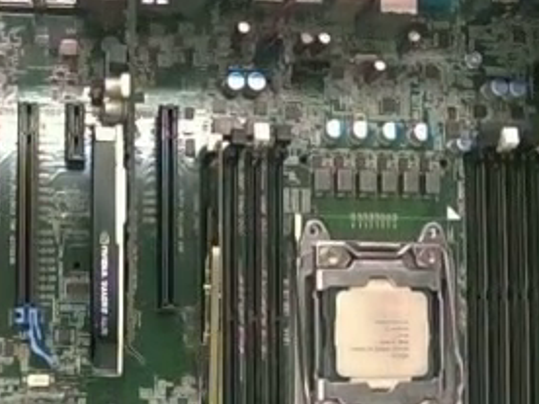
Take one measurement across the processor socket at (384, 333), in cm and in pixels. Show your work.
Real size ≈ 7.6 cm
Edges: (295, 333), (456, 333)
Size in pixels = 456 - 295 = 161 px
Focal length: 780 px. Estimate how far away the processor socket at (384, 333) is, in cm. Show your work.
Depth = focal length × real size / size in pixels = 780 × 7.6 / 161 = 36.8 cm
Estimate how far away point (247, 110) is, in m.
0.353
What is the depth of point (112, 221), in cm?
27.5
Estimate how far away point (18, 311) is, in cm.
32.4
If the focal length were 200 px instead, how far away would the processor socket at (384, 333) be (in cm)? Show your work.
Depth = focal length × real size / size in pixels = 200 × 7.6 / 161 = 9.4 cm
